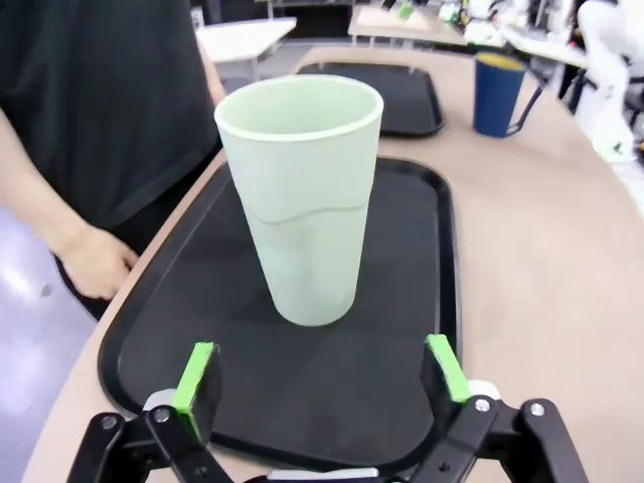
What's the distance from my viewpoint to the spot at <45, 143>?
around 31.0 cm
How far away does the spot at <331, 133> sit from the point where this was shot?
around 15.2 cm
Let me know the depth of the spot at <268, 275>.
around 24.2 cm
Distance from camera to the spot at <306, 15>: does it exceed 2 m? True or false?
true
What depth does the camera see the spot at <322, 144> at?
around 15.3 cm
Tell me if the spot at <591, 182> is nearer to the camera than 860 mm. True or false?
true
